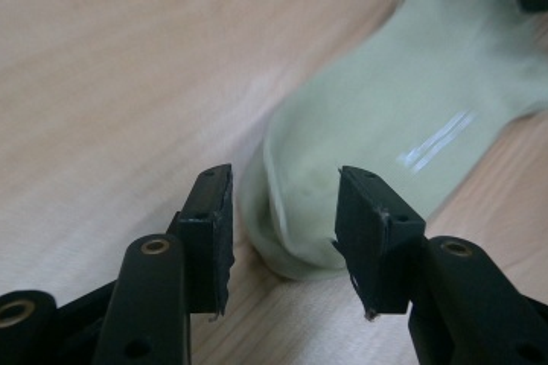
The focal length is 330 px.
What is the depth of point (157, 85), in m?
0.16
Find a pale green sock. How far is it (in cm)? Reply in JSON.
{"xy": [402, 113], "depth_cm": 16.0}
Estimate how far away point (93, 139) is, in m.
0.14
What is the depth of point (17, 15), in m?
0.16
